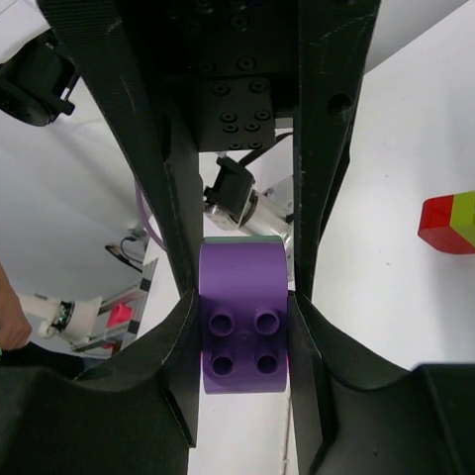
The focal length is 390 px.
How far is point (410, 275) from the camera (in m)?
0.42
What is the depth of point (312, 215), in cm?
13.9
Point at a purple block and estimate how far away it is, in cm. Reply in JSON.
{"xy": [242, 287], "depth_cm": 13.8}
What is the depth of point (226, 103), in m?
0.16
